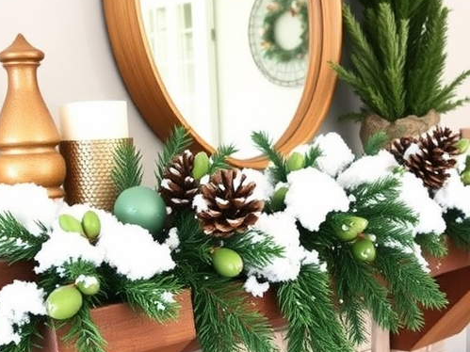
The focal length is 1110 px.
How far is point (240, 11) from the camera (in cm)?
195.4
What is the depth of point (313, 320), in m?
1.552
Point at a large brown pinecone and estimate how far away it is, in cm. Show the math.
Location: (429, 154)
Edge pixels: (394, 155), (457, 153)
Apparent size = √((457 - 394)² + (155 - 153)²) = 63 px
Physical size ≈ 10.3 cm
Depth = focal length · physical size / apparent size = 1110 · 10.3 / 63 = 181.5 cm
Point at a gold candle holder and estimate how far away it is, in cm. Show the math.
Location: (90, 170)
Edge pixels: (88, 203), (95, 139)
Apparent size = √((95 - 88)² + (203 - 139)²) = 64 px
Physical size ≈ 9.2 cm
Depth = focal length · physical size / apparent size = 1110 · 9.2 / 64 = 159.6 cm
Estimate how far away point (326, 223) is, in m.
1.619
